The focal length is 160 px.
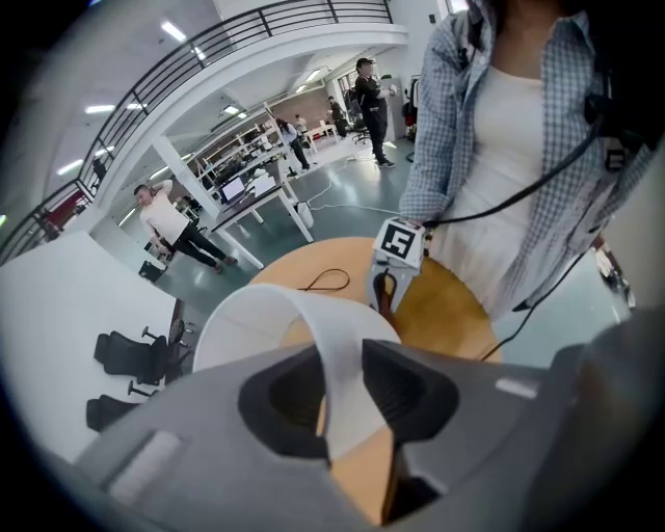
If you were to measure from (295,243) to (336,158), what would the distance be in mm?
2506

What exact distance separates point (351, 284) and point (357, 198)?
5.785 ft

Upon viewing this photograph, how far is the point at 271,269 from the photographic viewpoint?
637mm

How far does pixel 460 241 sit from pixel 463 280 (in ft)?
0.372

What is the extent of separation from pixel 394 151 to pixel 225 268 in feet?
12.191

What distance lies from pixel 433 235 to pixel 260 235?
2.265 m

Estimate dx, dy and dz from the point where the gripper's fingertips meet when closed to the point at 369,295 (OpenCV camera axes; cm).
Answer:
(6.1, 1.6, 22.6)

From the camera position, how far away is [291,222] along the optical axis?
6.821 ft

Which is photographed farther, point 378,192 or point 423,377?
point 378,192

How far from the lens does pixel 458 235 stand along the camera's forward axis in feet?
1.081

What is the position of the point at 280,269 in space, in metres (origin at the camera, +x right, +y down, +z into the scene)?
(-0.239, 0.022, 0.622)

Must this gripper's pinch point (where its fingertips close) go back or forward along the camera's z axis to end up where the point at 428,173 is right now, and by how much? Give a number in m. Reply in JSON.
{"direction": "forward", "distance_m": 0.176}

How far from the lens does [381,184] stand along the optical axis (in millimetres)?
2036

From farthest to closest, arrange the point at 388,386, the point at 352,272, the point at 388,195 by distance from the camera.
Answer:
1. the point at 388,195
2. the point at 352,272
3. the point at 388,386

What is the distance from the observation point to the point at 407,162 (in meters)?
2.246

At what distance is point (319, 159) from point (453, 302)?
4.038 m

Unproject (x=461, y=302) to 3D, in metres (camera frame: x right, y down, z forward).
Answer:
(0.339, 0.106, 0.355)

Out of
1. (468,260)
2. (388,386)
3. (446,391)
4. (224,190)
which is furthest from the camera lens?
(224,190)

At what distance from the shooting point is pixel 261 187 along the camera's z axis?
1.301 meters

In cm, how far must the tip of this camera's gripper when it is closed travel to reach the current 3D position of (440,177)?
36.9

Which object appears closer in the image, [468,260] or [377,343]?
[377,343]

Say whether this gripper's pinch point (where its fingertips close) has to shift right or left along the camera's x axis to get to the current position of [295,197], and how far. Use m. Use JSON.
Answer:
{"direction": "left", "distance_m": 0.651}

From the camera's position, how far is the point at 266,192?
1.203 m

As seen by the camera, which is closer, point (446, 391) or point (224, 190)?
point (446, 391)

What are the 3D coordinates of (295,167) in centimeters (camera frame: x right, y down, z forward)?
(-96.4, -220.5, 316.5)

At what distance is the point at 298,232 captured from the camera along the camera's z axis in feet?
6.254

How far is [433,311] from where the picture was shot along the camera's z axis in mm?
373
